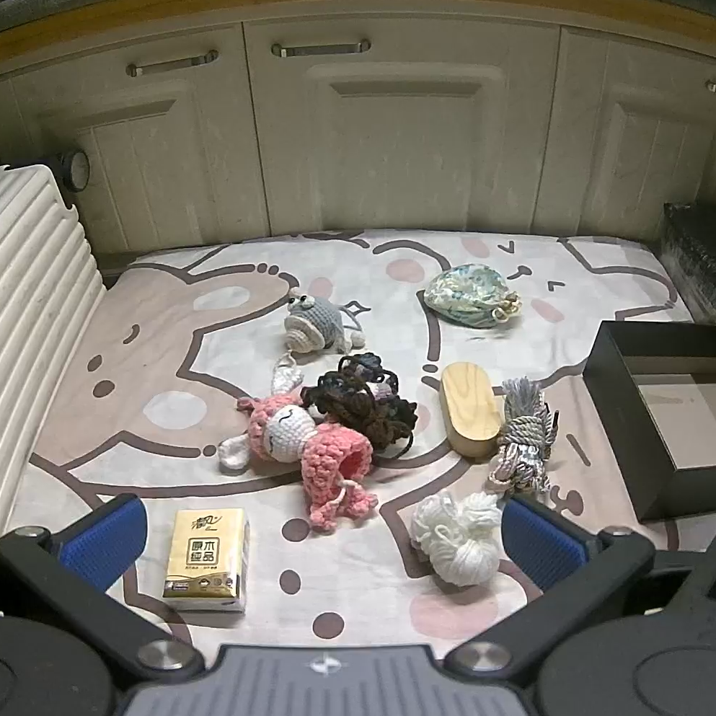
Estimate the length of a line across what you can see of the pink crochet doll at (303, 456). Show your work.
Actual size ≈ 11.9 cm
Edge pixels: (250, 420), (375, 504)
Size in the image = √((375 − 250)² + (504 − 420)²) = 151 px
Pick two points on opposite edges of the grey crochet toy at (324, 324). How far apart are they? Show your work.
Actual size ≈ 4.9 cm
Edge pixels: (324, 298), (324, 350)
Size in the image = 350 − 298 = 52 px
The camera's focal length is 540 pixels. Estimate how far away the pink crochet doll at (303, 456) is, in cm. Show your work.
Distance from the camera = focal length × actual size / size in the image = 540 × 11.9 / 151 = 42.6 cm
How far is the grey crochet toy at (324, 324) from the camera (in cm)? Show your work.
Distance from the camera = focal length × actual size / size in the image = 540 × 4.9 / 52 = 50.9 cm
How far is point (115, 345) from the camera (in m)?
0.574
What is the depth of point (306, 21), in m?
0.482
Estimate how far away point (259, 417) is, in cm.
42.6
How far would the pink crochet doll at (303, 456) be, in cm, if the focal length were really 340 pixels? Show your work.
Distance from the camera = focal length × actual size / size in the image = 340 × 11.9 / 151 = 26.8 cm
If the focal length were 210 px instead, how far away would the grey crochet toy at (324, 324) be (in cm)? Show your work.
Distance from the camera = focal length × actual size / size in the image = 210 × 4.9 / 52 = 19.8 cm
